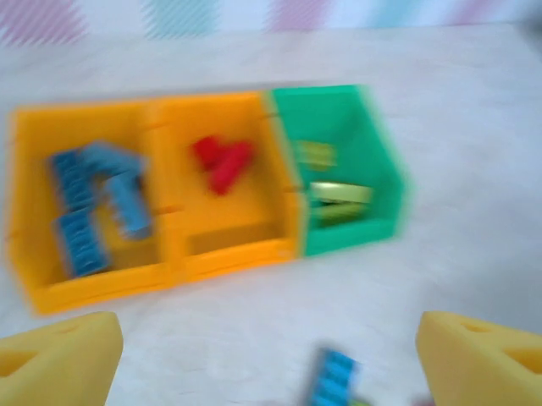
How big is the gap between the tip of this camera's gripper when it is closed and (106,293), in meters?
0.245

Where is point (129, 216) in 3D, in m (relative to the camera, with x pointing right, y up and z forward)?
(-0.131, -0.012, 0.319)

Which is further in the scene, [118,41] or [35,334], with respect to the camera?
[118,41]

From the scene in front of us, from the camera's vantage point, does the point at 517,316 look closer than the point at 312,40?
Yes

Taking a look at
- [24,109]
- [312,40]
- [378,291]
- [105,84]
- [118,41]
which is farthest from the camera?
[312,40]

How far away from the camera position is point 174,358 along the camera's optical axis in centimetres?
30.8

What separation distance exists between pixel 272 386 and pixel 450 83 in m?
0.541

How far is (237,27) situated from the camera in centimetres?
49.4

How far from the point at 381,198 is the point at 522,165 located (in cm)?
29.7

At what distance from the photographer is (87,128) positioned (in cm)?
32.9

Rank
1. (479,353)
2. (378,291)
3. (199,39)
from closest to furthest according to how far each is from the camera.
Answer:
(479,353)
(378,291)
(199,39)

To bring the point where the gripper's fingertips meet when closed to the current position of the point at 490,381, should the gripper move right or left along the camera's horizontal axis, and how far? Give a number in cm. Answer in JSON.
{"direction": "right", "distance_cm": 4.3}

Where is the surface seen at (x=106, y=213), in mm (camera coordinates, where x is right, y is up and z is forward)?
(-168, -10, 348)

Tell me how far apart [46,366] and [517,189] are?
1.938ft

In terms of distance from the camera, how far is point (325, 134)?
0.444 metres

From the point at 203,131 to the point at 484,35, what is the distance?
60.7 centimetres

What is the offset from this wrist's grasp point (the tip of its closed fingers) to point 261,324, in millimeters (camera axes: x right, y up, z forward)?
(-6, -87, 244)

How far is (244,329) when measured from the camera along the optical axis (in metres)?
0.331

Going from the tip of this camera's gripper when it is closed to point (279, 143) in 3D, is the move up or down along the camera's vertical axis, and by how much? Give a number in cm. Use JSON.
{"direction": "up", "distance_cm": 9.6}

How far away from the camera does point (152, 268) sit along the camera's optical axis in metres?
0.292

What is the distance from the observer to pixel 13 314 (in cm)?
29.7

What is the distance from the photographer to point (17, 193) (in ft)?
0.867

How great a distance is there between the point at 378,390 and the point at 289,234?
0.181 metres

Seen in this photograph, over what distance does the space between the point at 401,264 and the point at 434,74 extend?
0.353 m

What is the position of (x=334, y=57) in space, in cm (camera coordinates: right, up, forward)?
(10.7, 23.0, 52.0)

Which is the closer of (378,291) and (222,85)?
(378,291)

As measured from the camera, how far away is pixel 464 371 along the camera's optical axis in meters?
0.073
